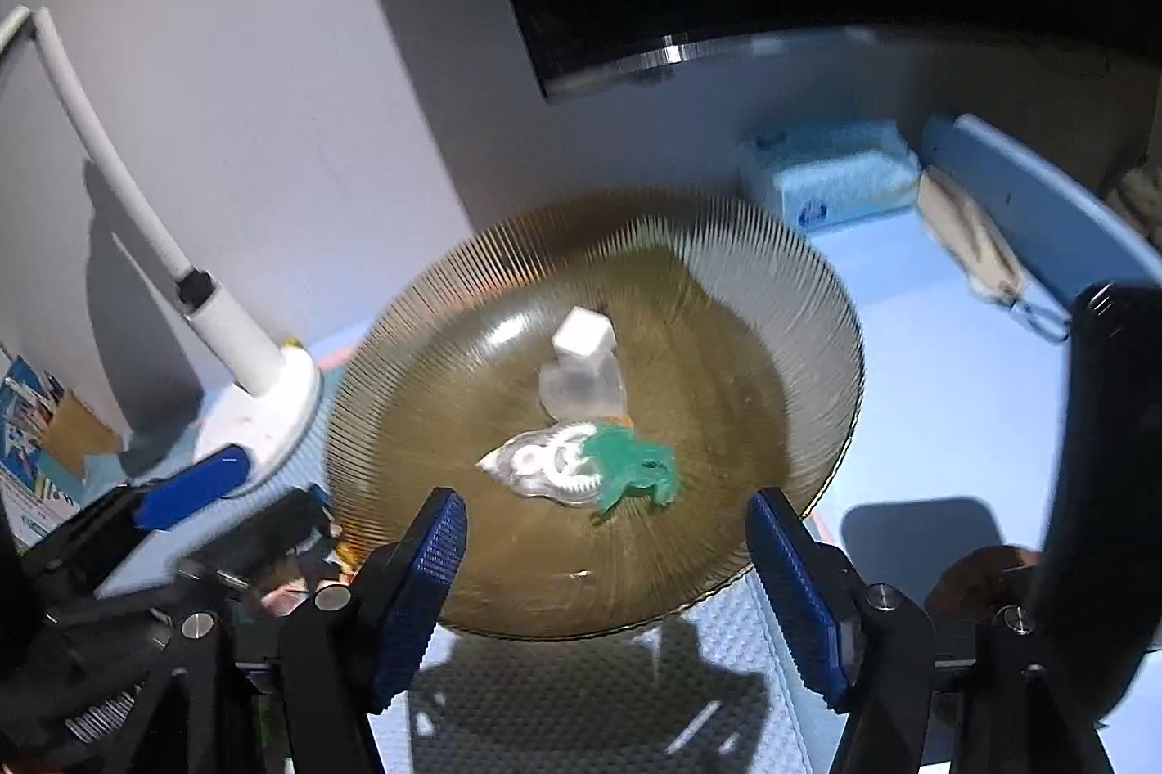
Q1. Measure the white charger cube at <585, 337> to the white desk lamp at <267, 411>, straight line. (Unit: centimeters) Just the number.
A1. 28.9

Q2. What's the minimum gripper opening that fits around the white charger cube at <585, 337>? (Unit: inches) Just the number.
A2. 1.4

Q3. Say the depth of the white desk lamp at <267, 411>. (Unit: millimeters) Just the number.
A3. 364

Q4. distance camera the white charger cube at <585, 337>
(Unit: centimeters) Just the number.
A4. 30.2

